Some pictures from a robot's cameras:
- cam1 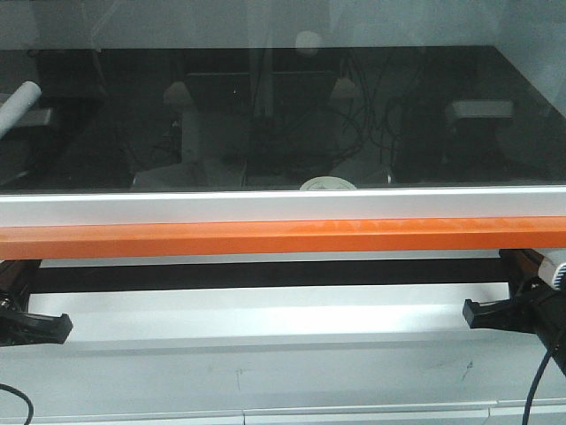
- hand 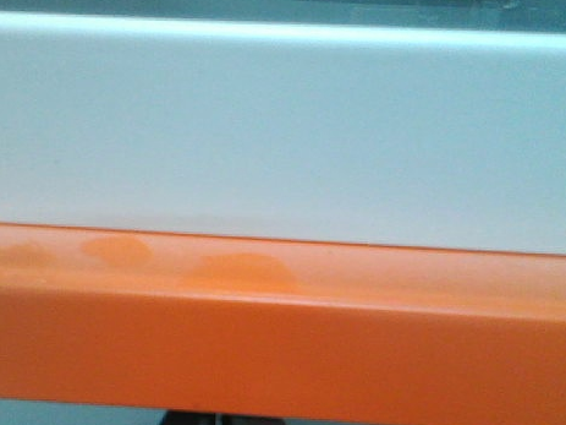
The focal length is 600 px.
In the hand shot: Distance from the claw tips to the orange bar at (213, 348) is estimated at 3 cm.
